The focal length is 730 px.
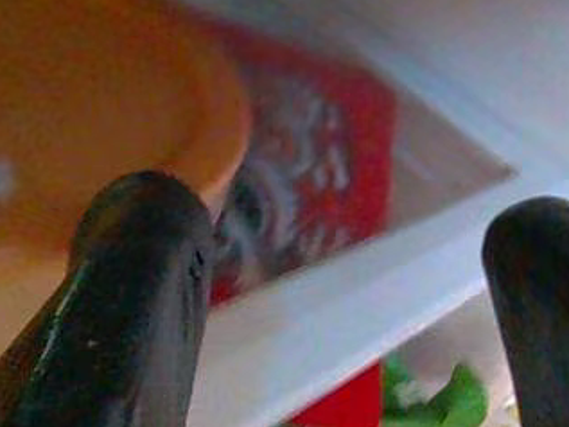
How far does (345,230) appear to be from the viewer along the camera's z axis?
259 millimetres

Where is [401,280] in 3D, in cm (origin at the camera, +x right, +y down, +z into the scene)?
(3.6, 2.0, 22.6)

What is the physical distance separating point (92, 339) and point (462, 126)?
11.31 inches

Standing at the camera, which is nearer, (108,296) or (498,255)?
(108,296)

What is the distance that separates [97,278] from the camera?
74 millimetres

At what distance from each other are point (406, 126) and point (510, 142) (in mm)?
47

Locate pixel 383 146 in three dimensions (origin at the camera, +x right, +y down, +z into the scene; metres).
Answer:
(0.045, -0.031, 0.334)

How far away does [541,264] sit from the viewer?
0.284 ft

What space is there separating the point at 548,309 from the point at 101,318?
50 millimetres

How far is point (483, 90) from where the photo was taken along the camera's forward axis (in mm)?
347

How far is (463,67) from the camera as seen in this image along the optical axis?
1.149 ft

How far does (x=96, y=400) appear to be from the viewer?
2.41 inches

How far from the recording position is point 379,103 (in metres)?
0.347

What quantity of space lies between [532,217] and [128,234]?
51 millimetres

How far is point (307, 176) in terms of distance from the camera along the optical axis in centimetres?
32.0

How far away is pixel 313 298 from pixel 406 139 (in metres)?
0.149

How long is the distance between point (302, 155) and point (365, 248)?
10.5cm

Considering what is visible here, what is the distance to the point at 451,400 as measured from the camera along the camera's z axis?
0.313 m

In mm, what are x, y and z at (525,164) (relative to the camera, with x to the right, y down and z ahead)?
(105, -22, 316)
